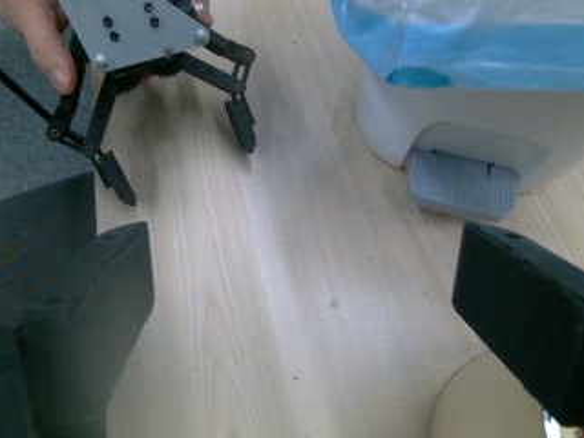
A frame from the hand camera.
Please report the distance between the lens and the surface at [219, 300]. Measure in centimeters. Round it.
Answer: about 26 centimeters
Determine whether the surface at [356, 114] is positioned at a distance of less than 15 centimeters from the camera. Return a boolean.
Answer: false
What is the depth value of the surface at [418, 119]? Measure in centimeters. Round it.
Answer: about 25 centimeters
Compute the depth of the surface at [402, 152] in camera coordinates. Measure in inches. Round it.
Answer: about 11 inches
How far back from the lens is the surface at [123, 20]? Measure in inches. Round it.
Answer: about 8 inches
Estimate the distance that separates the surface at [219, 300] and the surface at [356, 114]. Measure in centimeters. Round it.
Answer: about 18 centimeters
